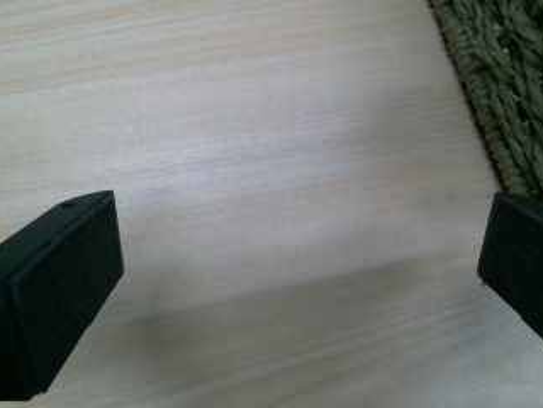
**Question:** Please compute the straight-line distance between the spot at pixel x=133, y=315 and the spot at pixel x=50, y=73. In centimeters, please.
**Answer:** 9.2 cm

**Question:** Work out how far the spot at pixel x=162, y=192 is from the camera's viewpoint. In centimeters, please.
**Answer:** 12.3 cm

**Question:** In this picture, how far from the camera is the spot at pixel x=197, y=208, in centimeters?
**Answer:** 12.2 cm

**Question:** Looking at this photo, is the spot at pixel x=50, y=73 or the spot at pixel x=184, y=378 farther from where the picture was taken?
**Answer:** The spot at pixel x=50, y=73

